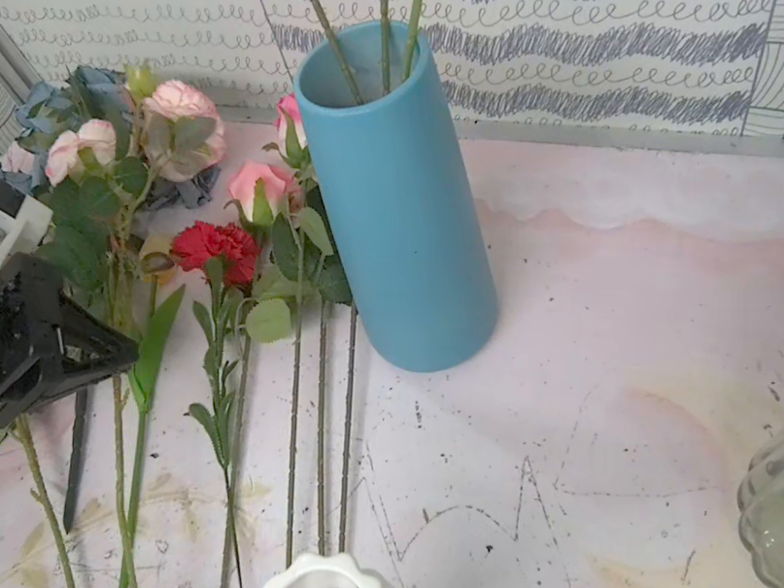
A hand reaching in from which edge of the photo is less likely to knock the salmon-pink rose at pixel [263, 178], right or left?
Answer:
right
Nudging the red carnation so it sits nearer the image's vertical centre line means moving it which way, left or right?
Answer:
right
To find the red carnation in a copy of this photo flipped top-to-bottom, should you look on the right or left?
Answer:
left
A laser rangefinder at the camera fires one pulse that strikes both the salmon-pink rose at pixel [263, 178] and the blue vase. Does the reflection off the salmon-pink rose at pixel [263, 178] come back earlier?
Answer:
no
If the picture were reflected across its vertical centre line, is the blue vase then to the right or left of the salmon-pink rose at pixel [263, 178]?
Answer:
left
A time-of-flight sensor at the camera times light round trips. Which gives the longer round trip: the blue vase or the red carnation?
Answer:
the red carnation
